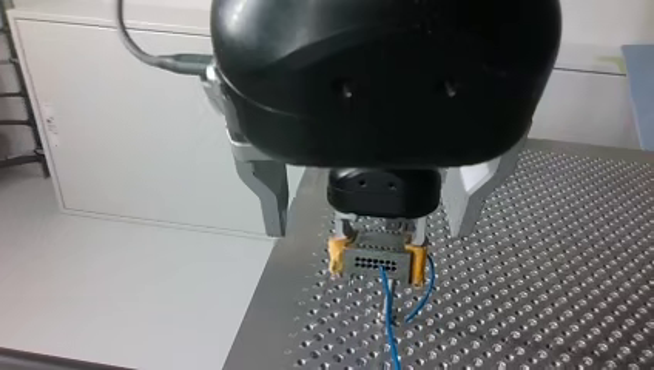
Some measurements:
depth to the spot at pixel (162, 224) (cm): 170
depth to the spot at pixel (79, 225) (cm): 168
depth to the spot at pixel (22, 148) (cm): 187
